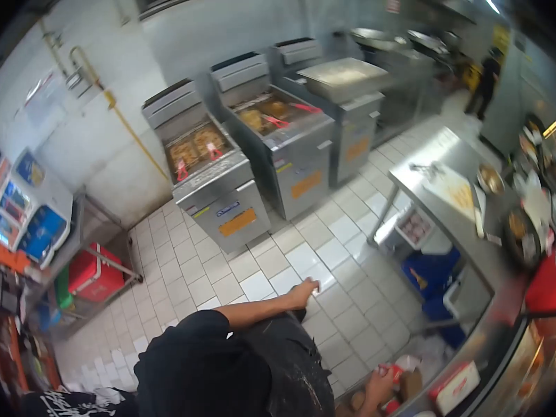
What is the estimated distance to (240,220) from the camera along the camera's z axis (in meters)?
1.209

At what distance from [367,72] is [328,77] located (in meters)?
0.289

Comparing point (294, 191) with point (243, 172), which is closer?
point (243, 172)

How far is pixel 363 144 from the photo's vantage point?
4.609 ft

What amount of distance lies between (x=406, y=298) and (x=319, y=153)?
41.90 inches

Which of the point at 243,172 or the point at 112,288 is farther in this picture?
the point at 112,288

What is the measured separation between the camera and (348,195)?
5.373 feet

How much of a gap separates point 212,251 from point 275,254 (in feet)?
1.657

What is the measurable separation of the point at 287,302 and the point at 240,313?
154 mm

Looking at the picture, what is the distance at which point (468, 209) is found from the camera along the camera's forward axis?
66.0 centimetres

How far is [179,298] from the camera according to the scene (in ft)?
4.571

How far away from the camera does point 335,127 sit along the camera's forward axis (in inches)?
43.70

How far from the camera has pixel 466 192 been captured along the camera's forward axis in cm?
69.3

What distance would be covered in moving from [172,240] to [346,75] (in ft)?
5.856

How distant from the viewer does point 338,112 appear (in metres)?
1.070

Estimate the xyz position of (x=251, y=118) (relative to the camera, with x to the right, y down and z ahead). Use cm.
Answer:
(-15.8, -54.1, 120.4)

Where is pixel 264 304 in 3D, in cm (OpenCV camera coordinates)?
(-3.4, 24.7, 51.0)

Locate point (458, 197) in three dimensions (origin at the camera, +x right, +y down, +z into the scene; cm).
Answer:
(80.0, -5.6, 69.7)

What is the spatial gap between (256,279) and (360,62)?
163.6 cm

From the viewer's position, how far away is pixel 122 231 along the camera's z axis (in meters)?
1.511

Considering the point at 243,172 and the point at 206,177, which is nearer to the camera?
the point at 206,177
